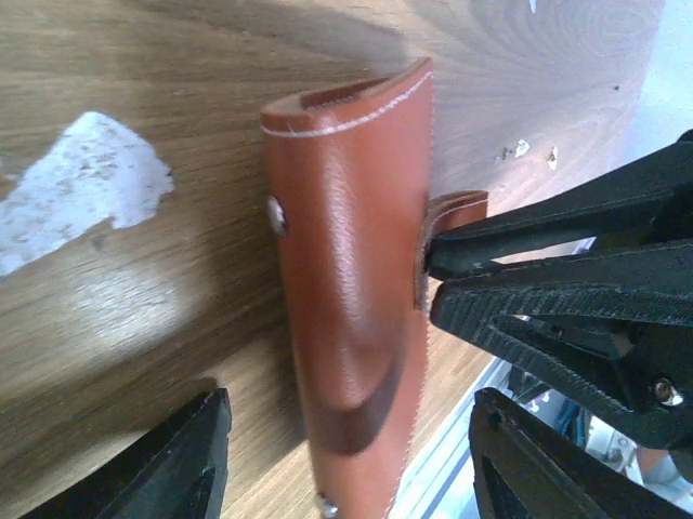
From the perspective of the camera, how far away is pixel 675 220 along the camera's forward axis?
11.2 cm

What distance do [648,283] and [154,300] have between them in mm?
100

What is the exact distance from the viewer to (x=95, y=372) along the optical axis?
2.85 inches

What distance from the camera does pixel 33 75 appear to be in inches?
2.16

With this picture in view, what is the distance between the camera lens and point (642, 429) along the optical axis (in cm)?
11.5

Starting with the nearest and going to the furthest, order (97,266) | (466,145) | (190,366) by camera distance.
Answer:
(97,266)
(190,366)
(466,145)

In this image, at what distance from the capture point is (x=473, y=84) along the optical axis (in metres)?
0.153

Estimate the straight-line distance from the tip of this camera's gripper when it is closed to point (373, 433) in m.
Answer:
0.009

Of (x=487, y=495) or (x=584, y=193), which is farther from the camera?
(x=584, y=193)

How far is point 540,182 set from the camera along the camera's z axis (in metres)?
0.255

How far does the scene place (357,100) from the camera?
0.234 ft

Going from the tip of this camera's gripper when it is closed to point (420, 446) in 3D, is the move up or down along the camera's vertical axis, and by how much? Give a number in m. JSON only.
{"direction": "down", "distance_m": 0.059}

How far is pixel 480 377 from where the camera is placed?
0.892 feet

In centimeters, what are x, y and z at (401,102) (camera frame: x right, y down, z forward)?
(1.1, -3.1, 8.1)

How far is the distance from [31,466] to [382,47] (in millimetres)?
114

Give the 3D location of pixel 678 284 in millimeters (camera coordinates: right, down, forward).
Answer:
(69, 4, 88)

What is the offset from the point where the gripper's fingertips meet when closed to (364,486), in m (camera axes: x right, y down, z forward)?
(0.004, 0.021, 0.009)

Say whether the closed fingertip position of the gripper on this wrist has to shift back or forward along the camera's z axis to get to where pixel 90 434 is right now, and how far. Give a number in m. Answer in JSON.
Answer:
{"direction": "back", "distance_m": 0.020}

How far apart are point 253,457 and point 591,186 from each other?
0.384 ft

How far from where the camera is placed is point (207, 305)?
8.7cm

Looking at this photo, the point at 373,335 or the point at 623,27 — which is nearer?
the point at 373,335

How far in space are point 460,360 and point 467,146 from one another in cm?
11.9

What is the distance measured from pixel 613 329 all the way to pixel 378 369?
76mm

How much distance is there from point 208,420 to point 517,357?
80 mm

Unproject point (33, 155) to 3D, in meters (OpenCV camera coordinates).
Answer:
(-0.043, -0.015, 0.057)

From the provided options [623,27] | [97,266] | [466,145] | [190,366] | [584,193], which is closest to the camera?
[97,266]

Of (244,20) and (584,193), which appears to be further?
(584,193)
